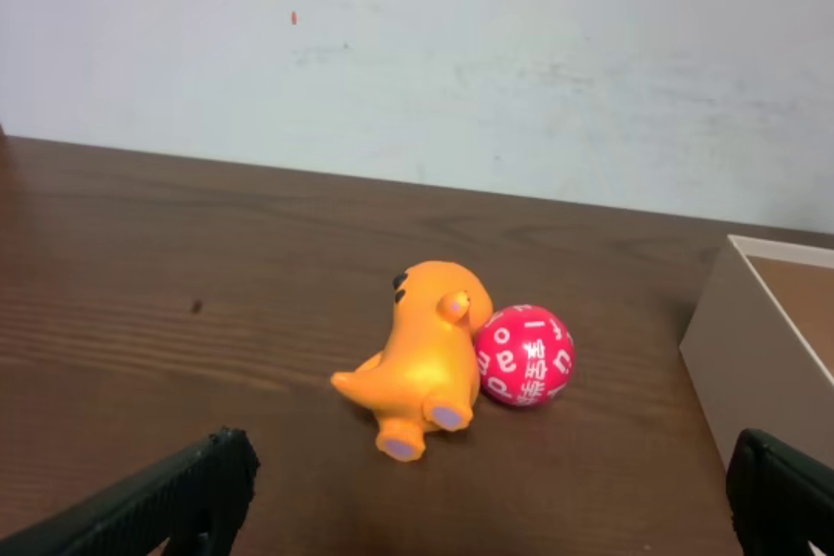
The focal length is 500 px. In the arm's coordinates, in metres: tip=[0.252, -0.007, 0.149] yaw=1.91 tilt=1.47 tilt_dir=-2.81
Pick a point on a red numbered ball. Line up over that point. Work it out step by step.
Red numbered ball: pixel (525, 345)
Where the gripper would land: below the picture
Gap right in the picture ~ 0.038 m
Gap up in the picture ~ 0.164 m
Picture right, in the arm's axes = (cos(yaw), sin(yaw)) = (cos(1.91), sin(1.91)) = (-0.333, 0.943)
Picture up, in the arm's axes = (-sin(yaw), cos(yaw)) = (-0.943, -0.333)
Move = gap right * picture right + gap up * picture up = 0.038 * (-0.333, 0.943) + 0.164 * (-0.943, -0.333) = (-0.167, -0.019) m
New position = tip + move = (0.252, -0.007) + (-0.167, -0.019) = (0.085, -0.026) m
Distance to move = sqrt((-0.167)**2 + (-0.019)**2) = 0.168 m
Lined up before moving (within 0.02 m)? 0.168 >= 0.02, so no
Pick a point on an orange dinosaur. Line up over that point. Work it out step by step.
Orange dinosaur: pixel (414, 383)
Where the gripper would land: below the picture
Gap right in the picture ~ -0.021 m
Gap up in the picture ~ 0.123 m
Picture right, in the arm's axes = (cos(yaw), sin(yaw)) = (cos(1.91), sin(1.91)) = (-0.333, 0.943)
Picture up, in the arm's axes = (-sin(yaw), cos(yaw)) = (-0.943, -0.333)
Move = gap right * picture right + gap up * picture up = -0.021 * (-0.333, 0.943) + 0.123 * (-0.943, -0.333) = (-0.109, -0.061) m
New position = tip + move = (0.252, -0.007) + (-0.109, -0.061) = (0.143, -0.068) m
Distance to move = sqrt((-0.109)**2 + (-0.061)**2) = 0.125 m
Lined up before moving (within 0.02 m)? 0.125 >= 0.02, so no
